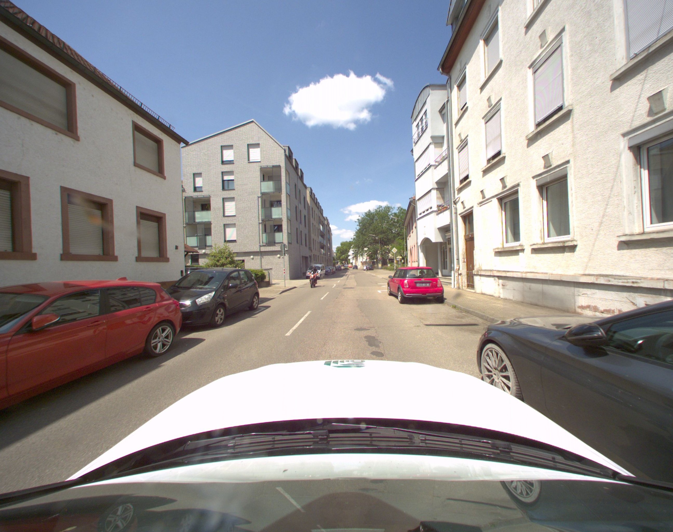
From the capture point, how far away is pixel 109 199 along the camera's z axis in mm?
7570

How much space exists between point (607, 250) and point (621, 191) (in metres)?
1.18

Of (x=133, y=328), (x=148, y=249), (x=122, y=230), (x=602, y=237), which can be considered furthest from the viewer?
(x=148, y=249)

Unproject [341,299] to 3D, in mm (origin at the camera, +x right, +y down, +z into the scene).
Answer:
(-9, 1536, 11135)

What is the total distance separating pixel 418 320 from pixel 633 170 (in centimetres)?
526

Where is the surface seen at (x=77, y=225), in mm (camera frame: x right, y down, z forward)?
(-7117, -1030, 6801)

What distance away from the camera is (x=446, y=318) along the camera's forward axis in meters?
7.03

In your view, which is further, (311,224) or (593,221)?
(311,224)

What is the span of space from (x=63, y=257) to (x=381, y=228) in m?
61.3

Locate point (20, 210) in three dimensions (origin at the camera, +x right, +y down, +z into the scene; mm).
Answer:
(-7087, -1186, 5562)

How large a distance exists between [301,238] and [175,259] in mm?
25955

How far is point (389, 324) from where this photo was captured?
21.4 ft

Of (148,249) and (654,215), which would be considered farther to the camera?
(148,249)

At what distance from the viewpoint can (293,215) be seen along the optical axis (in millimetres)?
30793

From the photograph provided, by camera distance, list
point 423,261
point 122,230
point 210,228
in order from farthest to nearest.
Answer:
1. point 210,228
2. point 423,261
3. point 122,230

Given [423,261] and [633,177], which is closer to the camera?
[633,177]

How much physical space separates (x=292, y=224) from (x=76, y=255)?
78.7 ft

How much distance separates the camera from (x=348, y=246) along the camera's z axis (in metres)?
77.6

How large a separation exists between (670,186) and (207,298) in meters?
10.4

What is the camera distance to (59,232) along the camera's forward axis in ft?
20.4

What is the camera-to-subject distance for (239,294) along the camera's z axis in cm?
830

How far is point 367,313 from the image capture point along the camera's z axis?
313 inches

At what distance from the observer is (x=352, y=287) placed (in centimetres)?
1717
